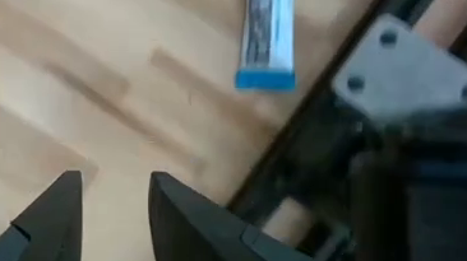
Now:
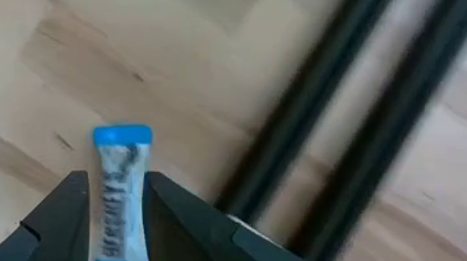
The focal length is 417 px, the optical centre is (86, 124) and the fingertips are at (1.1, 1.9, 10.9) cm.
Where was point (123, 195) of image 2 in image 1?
[270, 2]
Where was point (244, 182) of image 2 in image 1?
out of view
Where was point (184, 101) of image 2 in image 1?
out of view
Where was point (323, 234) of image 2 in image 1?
out of view
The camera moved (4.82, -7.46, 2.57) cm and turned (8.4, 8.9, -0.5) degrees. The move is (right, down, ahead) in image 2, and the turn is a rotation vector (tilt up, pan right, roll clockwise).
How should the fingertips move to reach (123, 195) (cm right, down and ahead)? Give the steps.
Same point in image 1: (270, 2)
Lens distortion: small
Without the rotation = (270, 2) rotated by (-8.4, -8.9, 0.5) degrees = (193, 72)
Shift in y = 72 - 195 = -123 px
Pixels from centre = 72 - 124 = -52 px
Depth = (focal length · move down - pixels from centre · move ahead) / shift = (417 · (-7.46) - (-52) · 2.57) / (-123) = (-3110.82 - (-133.64)) / (-123) = -2977.18 / (-123) = 24.2 cm
Right of the camera = (x - centre x) · depth / focal length = (123 - 86) · 24.2 / 417 = 2.1 cm
Down from the camera = (y - centre y) · depth / focal length = (195 - 124) · 24.2 / 417 = 4.1 cm
Offset = (right, down, depth) - fingertips = (2.1, 4.1, 24.2) - (1.1, 1.9, 10.9) = (1.0, 2.2, 13.3) cm
Between the fingers? no
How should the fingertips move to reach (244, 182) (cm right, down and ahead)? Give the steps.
Same point in image 1: out of view, so can't triangulate
Estimated depth ≈ 24.3 cm
Right of the camera = (x - centre x) · depth / focal length = (244 - 86) · 24.3 / 417 = 9.2 cm
Down from the camera = (y - centre y) · depth / focal length = (182 - 124) · 24.3 / 417 = 3.4 cm
Offset = (right, down, depth) - fingertips = (9.2, 3.4, 24.3) - (1.1, 1.9, 10.9) = (8.1, 1.5, 13.4) cm
Between the fingers? no
